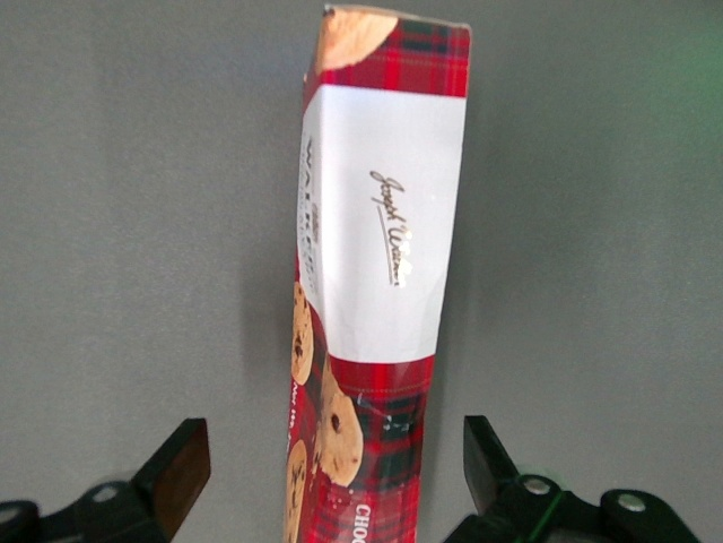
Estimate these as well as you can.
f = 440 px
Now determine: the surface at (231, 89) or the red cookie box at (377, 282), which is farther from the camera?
the surface at (231, 89)
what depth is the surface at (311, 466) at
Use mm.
152 mm
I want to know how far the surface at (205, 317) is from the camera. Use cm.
20.1 cm
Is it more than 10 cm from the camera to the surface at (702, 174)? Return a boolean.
true
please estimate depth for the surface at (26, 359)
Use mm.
194 mm
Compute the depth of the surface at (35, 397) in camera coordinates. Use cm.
19.7 cm
